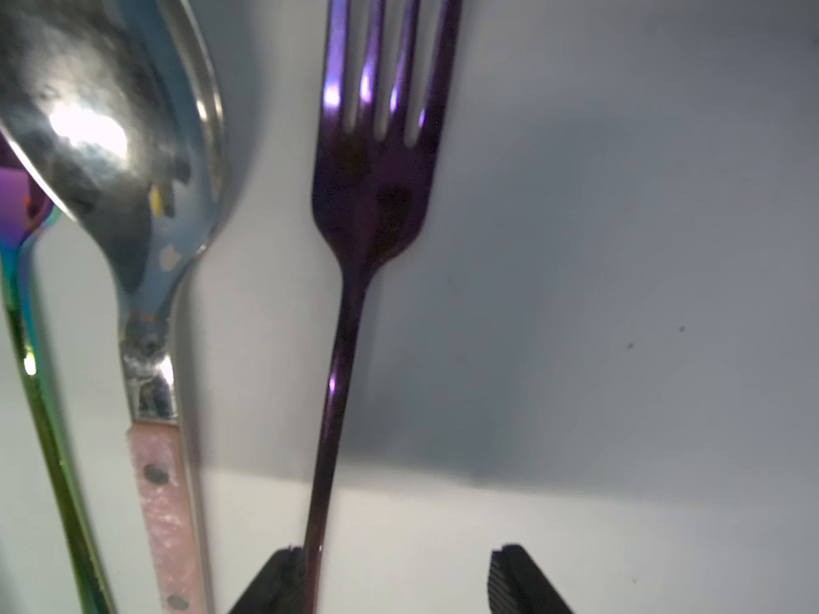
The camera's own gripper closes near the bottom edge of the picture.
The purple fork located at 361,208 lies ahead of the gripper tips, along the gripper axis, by 2.8 cm.
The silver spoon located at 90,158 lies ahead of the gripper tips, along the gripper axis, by 2.0 cm.
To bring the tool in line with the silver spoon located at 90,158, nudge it left.
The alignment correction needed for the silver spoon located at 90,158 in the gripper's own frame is 5.6 cm to the left and 8.4 cm up.
